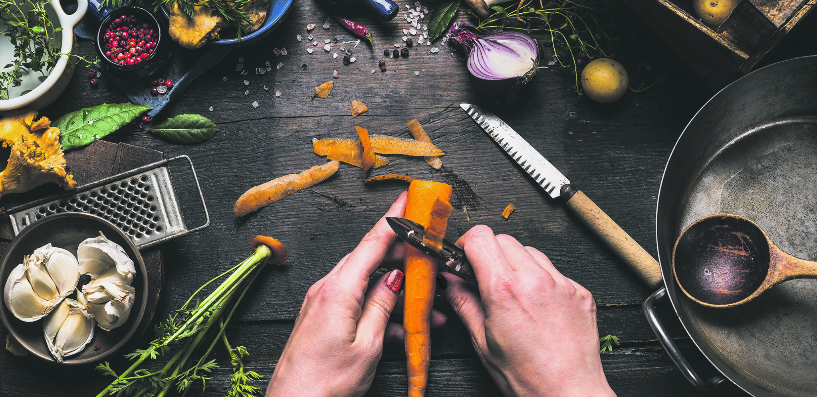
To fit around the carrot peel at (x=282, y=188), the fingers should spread 1.8 cm.
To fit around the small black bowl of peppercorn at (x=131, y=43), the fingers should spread 6.2 cm.
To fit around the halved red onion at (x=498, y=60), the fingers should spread 5.7 cm.
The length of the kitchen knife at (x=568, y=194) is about 22.0 cm.
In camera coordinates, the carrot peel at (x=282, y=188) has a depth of 44.0 cm.
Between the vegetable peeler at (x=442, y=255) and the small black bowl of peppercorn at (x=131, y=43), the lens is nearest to the vegetable peeler.
